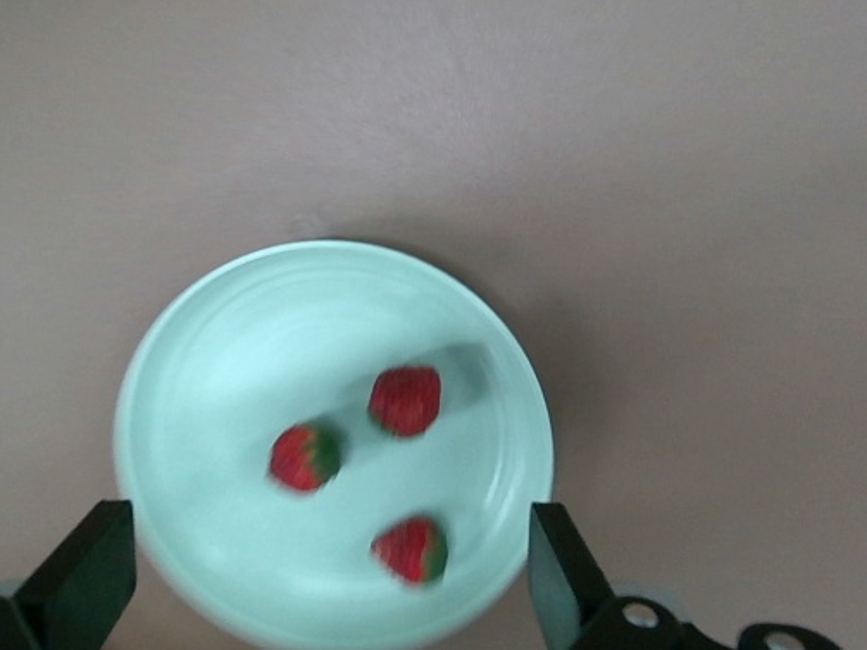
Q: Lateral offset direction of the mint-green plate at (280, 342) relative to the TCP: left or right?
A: left
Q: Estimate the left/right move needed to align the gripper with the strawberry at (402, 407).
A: 0.022 m right
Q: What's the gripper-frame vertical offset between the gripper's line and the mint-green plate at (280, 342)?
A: 0.012 m up
